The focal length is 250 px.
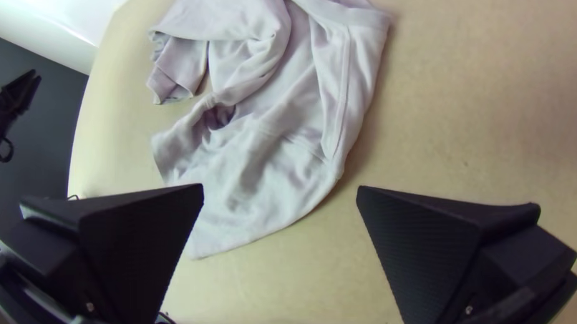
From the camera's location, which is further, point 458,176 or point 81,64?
point 81,64

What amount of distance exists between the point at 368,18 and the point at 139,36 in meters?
0.488

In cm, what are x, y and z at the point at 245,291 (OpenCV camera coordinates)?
(-4.2, 13.5, 22.7)

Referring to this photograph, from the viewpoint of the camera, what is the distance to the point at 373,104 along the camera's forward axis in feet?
0.639

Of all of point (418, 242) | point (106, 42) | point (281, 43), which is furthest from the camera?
point (106, 42)

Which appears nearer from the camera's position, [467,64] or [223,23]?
[467,64]

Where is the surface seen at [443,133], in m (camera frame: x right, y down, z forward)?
(0.123, -0.019, 0.166)

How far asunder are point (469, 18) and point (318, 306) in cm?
29.8

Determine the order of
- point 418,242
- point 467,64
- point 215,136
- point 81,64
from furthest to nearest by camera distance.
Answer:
point 81,64 → point 215,136 → point 467,64 → point 418,242

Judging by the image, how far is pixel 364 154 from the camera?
194 mm

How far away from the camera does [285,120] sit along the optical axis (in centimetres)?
21.7

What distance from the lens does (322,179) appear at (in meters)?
0.204

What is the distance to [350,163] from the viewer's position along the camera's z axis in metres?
0.198

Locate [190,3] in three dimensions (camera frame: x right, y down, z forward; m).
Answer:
(-0.155, -0.244, 0.303)

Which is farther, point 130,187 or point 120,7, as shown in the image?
point 120,7

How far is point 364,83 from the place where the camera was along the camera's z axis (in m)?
0.190

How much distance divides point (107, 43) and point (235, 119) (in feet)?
2.191

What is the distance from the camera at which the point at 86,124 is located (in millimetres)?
510

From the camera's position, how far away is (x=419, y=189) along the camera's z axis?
0.561ft

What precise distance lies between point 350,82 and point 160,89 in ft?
0.783

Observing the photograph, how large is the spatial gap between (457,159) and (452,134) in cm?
2.0

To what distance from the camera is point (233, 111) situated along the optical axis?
10.01 inches

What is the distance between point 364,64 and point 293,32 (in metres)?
0.092
